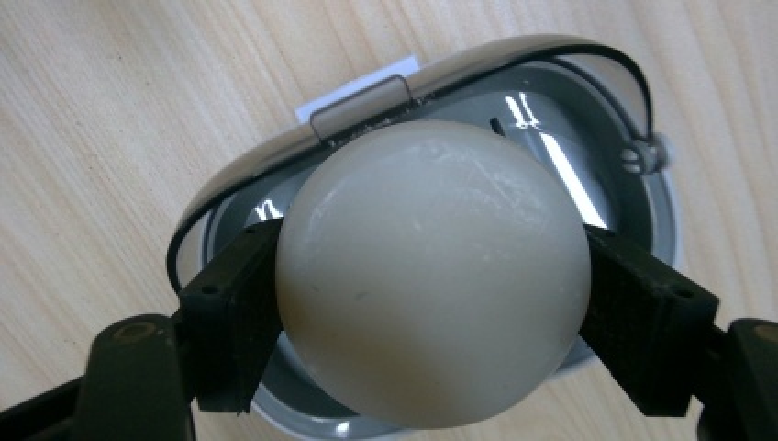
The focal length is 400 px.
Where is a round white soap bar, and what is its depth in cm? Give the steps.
Location: (433, 260)
Endpoints: (277, 274), (589, 274)
Apparent size = 589 − 277 = 312 px
Physical size ≈ 6.4 cm
Distance from the camera = focal length × physical size ÷ apparent size = 400 × 6.4 ÷ 312 = 8.2 cm
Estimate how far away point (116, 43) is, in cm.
13.0
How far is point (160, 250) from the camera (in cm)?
14.9
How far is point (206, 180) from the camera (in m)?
0.14
